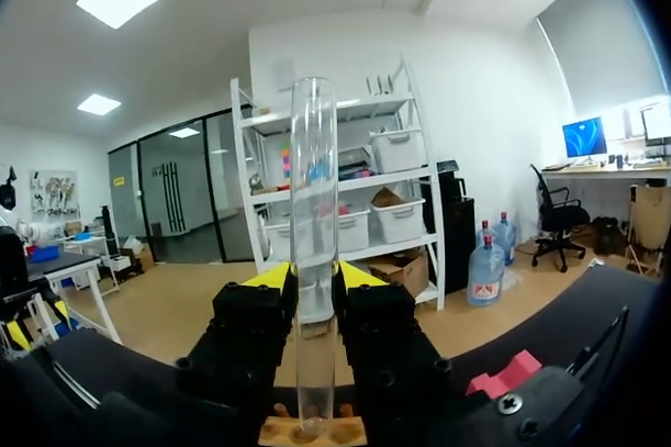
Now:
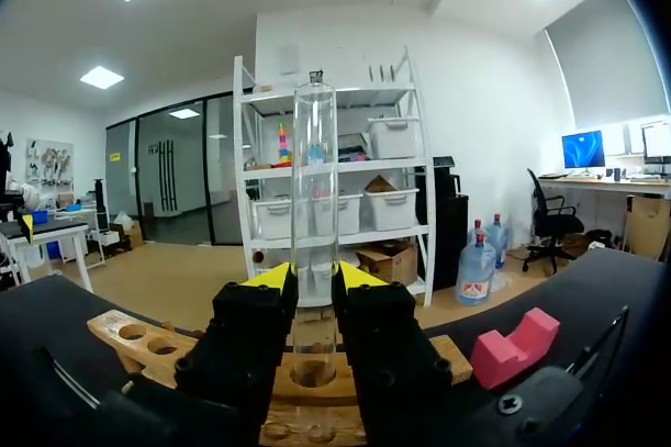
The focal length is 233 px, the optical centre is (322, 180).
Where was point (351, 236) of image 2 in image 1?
[362, 251]
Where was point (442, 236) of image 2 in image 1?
[450, 241]
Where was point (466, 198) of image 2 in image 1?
[471, 201]
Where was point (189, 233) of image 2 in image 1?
[199, 251]
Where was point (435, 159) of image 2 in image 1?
[439, 165]
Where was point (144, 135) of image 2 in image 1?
[146, 158]
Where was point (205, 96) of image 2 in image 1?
[204, 115]
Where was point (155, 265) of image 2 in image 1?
[169, 287]
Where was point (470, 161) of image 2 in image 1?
[474, 163]
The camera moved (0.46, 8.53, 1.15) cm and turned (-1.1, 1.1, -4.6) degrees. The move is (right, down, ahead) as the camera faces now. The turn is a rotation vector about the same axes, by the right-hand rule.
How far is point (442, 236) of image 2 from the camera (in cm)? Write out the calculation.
In image 1: (450, 241)
Lens distortion: too large to triangulate
Depth by eye ≈ 144.7 cm
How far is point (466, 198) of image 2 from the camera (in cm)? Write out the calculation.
In image 1: (471, 201)
Lens distortion: too large to triangulate
Depth by eye ≈ 143.0 cm
